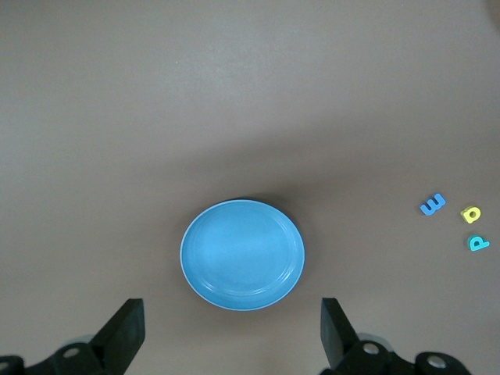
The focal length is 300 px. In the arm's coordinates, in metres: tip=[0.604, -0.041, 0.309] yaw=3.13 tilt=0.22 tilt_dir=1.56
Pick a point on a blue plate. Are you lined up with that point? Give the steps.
Blue plate: pixel (242, 249)
Spot straight below the gripper: (244, 168)
Offset right in the image ~ -0.007 m
Offset up in the image ~ -0.134 m
Image right, in the arm's axes = (cos(yaw), sin(yaw)) = (cos(3.13), sin(3.13)) = (-1.000, 0.012)
Image up, in the arm's axes = (-sin(yaw), cos(yaw)) = (-0.012, -1.000)
Move = offset right * image right + offset up * image up = -0.007 * (-1.000, 0.012) + (-0.134) * (-0.012, -1.000) = (0.009, 0.134) m
New position = tip + move = (0.604, -0.041) + (0.009, 0.134) = (0.613, 0.093) m
Length of the move = sqrt(0.009**2 + 0.134**2) = 0.134 m
Lined up (within 0.02 m)? 0.134 >= 0.02, so no
